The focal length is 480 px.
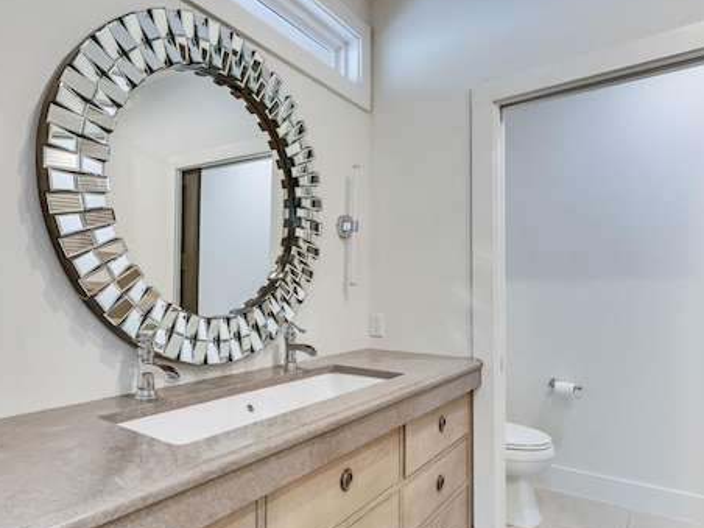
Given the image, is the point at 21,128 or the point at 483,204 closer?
the point at 21,128

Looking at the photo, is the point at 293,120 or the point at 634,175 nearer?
the point at 293,120

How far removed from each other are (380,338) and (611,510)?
1578mm

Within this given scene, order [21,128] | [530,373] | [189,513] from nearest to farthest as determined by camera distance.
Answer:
[189,513], [21,128], [530,373]

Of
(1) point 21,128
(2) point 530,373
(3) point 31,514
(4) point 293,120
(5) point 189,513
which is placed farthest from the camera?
(2) point 530,373

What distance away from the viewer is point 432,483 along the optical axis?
168 cm

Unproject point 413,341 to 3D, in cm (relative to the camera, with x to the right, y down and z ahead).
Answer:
(28, 36, 221)

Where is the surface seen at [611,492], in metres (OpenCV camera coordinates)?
(1.40, 1.25, 2.66)

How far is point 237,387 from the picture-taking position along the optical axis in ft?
4.67

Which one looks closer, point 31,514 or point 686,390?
point 31,514

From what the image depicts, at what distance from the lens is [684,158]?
258 centimetres

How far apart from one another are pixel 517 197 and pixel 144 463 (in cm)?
273

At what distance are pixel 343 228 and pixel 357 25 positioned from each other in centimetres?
98

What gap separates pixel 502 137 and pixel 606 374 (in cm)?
150

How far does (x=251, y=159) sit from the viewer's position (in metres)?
1.76

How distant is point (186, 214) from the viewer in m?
1.48

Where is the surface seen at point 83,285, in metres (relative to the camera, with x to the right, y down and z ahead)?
(-0.68, 0.05, 1.15)

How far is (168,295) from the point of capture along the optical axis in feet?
4.58

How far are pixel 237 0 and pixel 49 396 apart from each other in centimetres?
150

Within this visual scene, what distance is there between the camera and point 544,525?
2.39 meters

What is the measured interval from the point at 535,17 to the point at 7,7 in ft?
6.00

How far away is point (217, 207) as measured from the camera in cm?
160

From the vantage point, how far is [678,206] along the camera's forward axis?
258 cm
